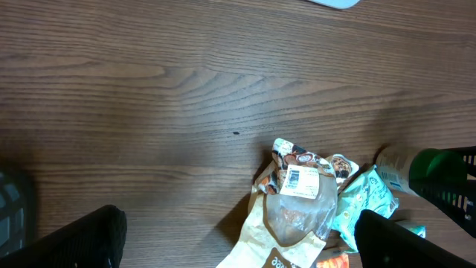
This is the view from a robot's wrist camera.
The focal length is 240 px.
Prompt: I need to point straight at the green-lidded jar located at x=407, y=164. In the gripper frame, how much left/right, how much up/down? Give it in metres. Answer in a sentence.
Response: The sideways and vertical offset from the gripper's axis to the green-lidded jar located at x=407, y=164 is 0.229m right and 0.107m down.

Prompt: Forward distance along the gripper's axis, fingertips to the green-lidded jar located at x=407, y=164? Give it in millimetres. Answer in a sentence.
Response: Ignoring sideways offset, the green-lidded jar located at x=407, y=164 is ahead of the fingertips along the gripper's axis by 205mm.

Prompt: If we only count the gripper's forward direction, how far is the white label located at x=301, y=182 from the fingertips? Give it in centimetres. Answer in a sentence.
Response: The fingertips would come level with the white label located at x=301, y=182 after a forward move of 16.5cm.

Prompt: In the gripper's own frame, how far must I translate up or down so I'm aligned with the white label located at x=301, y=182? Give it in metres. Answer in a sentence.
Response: The TCP, moving up or down in the gripper's own frame to center on the white label located at x=301, y=182, needs to go 0.106m down.

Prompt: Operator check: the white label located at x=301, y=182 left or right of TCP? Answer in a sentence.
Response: To reach the white label located at x=301, y=182, the hand has to go right.

